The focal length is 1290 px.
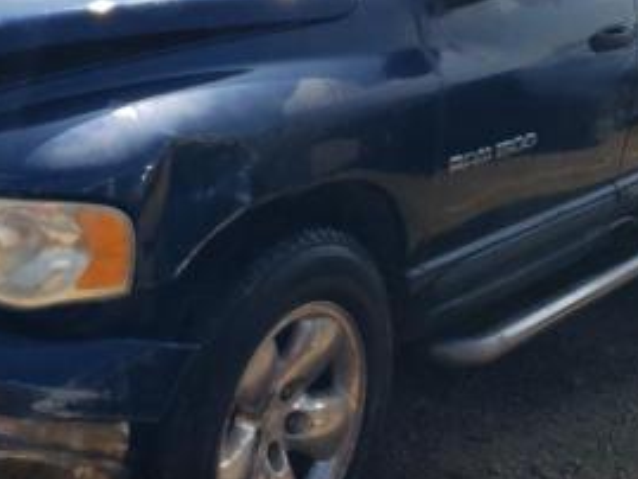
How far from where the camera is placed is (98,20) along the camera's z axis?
2.57 meters

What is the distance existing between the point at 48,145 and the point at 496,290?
5.80 ft

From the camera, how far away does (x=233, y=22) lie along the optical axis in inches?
110

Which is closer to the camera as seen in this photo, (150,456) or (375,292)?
(150,456)

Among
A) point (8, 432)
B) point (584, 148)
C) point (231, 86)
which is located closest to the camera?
point (8, 432)

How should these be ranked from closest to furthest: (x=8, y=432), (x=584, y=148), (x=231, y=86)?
(x=8, y=432), (x=231, y=86), (x=584, y=148)

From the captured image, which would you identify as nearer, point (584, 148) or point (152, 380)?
point (152, 380)

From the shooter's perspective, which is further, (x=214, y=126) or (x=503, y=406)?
(x=503, y=406)

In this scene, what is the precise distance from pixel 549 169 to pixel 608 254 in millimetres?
956

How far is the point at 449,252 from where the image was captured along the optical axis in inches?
135

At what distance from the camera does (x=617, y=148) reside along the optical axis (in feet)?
13.7

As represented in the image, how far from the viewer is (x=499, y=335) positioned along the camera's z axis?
12.0 ft

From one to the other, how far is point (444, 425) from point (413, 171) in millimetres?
1293

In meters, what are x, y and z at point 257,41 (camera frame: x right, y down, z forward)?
(-0.13, -0.43, 2.81)

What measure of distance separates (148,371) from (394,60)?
1.10 metres

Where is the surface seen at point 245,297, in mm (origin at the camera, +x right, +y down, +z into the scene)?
(-146, 115, 2567)

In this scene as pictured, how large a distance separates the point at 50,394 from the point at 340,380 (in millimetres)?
982

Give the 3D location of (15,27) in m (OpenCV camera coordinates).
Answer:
(-0.59, -0.41, 2.46)

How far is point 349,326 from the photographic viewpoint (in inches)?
119

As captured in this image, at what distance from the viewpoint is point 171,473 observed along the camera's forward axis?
2.47m

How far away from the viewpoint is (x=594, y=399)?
4.51 m

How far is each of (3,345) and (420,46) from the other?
1.39 metres

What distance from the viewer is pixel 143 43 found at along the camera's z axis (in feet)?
8.62
